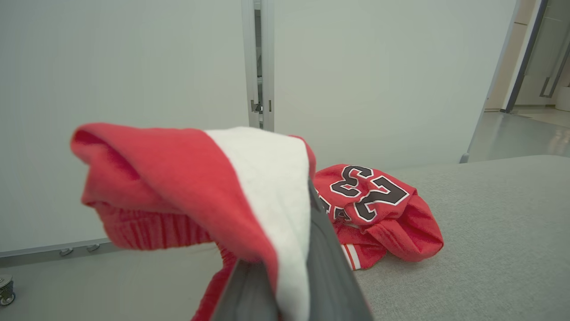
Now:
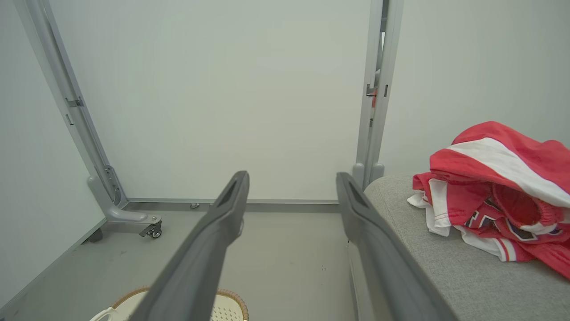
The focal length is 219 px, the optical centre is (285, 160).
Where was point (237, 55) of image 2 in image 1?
[95, 66]
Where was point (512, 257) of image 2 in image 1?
[357, 265]
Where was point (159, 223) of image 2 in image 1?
[10, 284]
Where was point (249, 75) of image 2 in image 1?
[114, 90]
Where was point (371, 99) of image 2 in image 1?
[257, 114]
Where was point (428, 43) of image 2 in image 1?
[301, 61]
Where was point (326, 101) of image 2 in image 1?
[211, 117]
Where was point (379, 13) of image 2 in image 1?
[253, 30]
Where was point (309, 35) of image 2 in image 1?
[182, 48]
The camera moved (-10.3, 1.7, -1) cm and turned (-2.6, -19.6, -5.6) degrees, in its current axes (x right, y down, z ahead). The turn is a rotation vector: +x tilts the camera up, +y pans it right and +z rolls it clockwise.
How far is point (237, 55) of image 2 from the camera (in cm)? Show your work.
Match in image 1: (95, 66)
Lens distortion: too large to triangulate
Depth by eye ≈ 63.0 cm
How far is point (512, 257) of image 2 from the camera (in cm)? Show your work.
Match in image 1: (357, 265)
Lens distortion: too large to triangulate
Depth by eye ≈ 24.2 cm
